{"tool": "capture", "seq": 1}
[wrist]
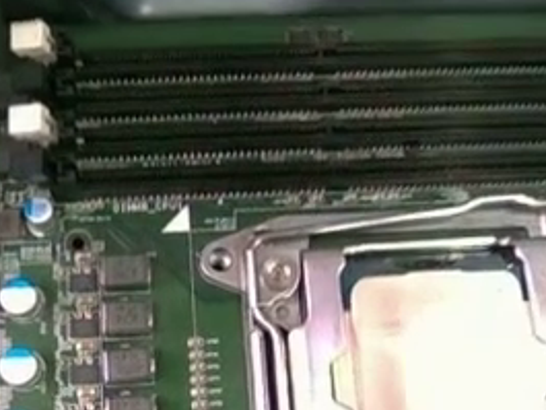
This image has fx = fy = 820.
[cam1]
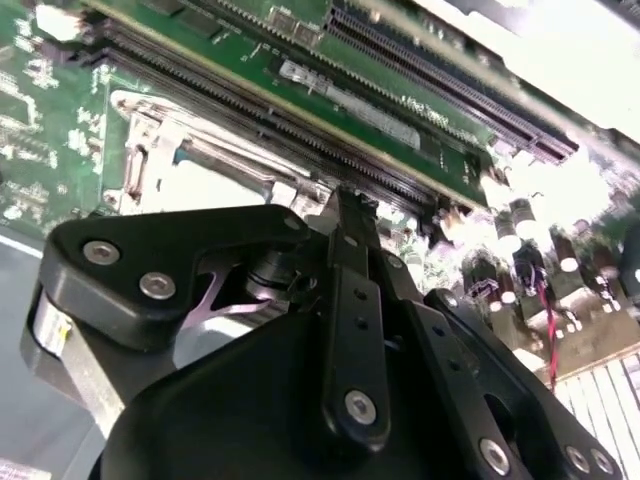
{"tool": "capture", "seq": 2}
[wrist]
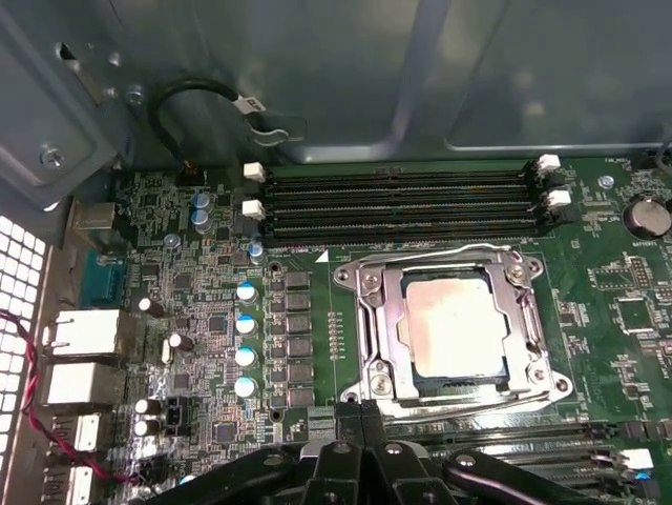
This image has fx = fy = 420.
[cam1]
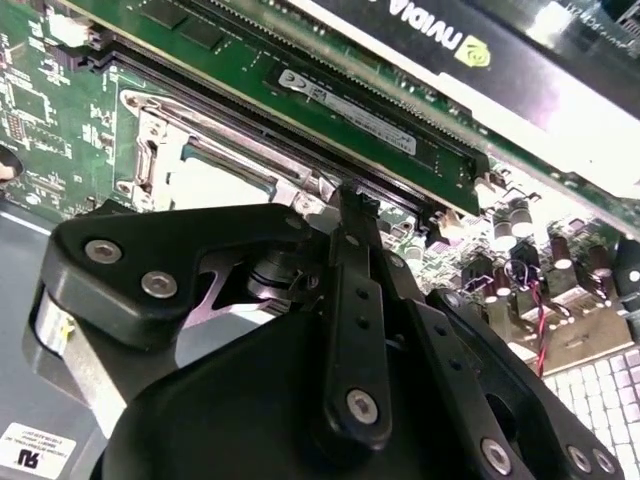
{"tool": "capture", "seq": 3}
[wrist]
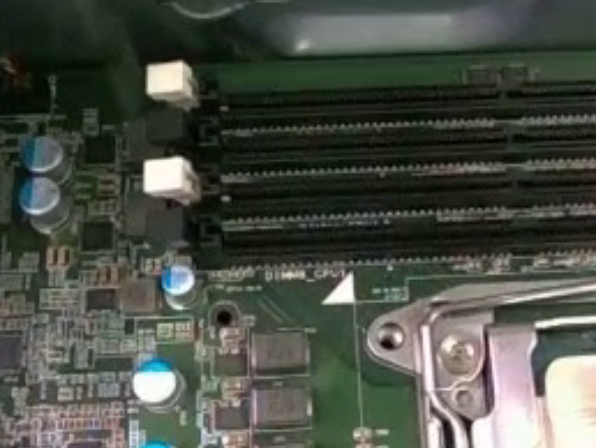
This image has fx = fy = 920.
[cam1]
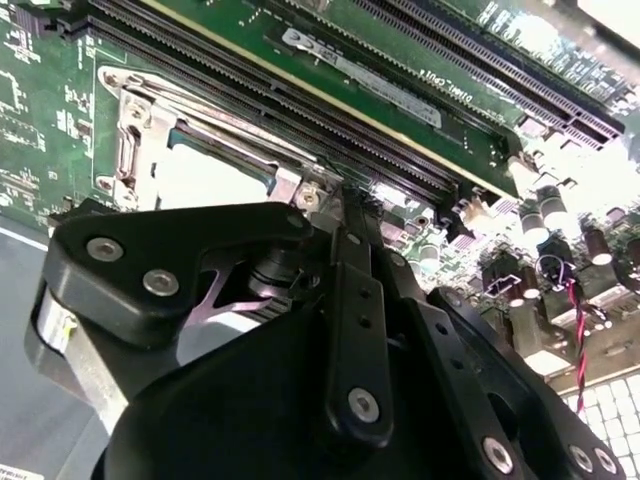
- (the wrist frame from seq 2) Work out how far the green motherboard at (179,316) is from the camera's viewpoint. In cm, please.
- 18.9cm
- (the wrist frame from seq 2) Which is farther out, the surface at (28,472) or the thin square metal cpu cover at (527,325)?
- the thin square metal cpu cover at (527,325)
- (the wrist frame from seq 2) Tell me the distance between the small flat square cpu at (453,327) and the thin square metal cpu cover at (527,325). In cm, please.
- 3.5cm
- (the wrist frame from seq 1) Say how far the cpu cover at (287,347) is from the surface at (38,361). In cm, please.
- 5.4cm
